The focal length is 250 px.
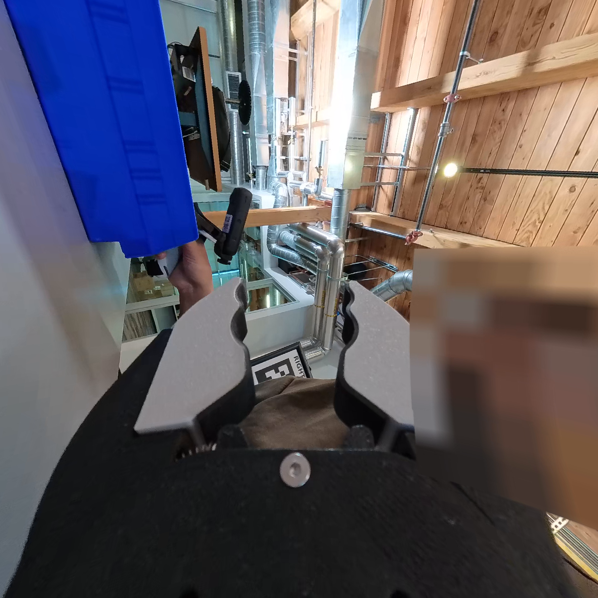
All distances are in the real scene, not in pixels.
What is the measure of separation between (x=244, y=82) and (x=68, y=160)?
330.0cm

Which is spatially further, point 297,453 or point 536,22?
point 536,22

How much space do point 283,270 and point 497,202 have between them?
340.1 centimetres

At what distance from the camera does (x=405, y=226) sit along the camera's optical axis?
2.697 m

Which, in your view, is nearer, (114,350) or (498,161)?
(114,350)

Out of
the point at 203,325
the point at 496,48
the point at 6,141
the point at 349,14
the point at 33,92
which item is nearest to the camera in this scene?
the point at 203,325

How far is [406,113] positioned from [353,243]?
5.390 ft

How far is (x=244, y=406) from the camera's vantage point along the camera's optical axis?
7.2 cm

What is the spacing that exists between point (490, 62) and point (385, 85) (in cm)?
149.2

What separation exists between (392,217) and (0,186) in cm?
349.7

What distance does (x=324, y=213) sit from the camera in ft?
11.169

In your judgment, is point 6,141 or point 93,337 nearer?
point 6,141

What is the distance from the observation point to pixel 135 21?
0.676 ft

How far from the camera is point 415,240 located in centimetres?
257.9

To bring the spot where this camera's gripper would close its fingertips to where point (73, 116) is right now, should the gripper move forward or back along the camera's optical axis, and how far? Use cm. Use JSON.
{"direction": "forward", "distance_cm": 7.0}

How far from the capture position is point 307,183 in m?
3.366

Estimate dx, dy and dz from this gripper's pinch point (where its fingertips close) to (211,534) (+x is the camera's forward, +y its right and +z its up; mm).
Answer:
(-103, -13, -49)

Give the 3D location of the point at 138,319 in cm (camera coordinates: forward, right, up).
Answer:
(461.2, -294.6, -36.9)

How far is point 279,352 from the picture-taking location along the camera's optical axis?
1.020 metres

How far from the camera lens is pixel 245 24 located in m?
4.186

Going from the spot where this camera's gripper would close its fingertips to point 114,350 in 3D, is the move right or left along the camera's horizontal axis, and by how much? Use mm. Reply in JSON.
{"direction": "left", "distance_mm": 184}

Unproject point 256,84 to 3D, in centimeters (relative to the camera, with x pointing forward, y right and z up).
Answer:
(444.2, -75.3, 379.1)

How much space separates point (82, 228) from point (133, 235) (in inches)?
1.62

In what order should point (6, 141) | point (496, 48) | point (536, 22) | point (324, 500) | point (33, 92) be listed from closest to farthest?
point (324, 500) < point (6, 141) < point (33, 92) < point (536, 22) < point (496, 48)

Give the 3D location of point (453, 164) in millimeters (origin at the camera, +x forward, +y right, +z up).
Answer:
(2286, 1403, 1227)

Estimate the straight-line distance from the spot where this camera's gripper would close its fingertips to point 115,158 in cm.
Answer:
22.8

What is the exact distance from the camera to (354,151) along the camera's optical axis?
103.80 inches
